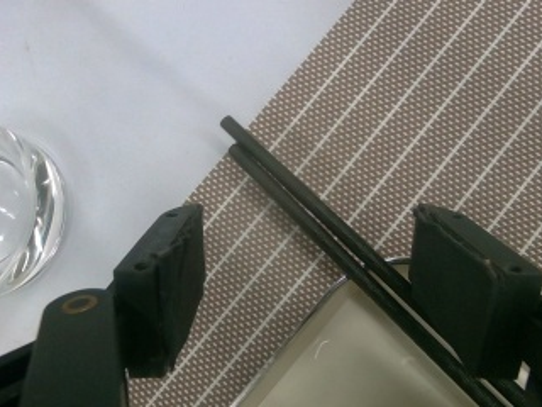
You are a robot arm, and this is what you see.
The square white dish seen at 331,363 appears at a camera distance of 4.9 in.
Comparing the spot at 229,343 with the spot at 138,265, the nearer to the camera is the spot at 138,265.
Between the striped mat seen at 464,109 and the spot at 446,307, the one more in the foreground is the spot at 446,307.
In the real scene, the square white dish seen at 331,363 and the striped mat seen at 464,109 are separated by 4.0 in, point to point.
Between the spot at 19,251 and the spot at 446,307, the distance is 5.8 in.
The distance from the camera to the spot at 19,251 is 5.5 in.
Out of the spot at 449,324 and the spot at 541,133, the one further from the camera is the spot at 541,133.
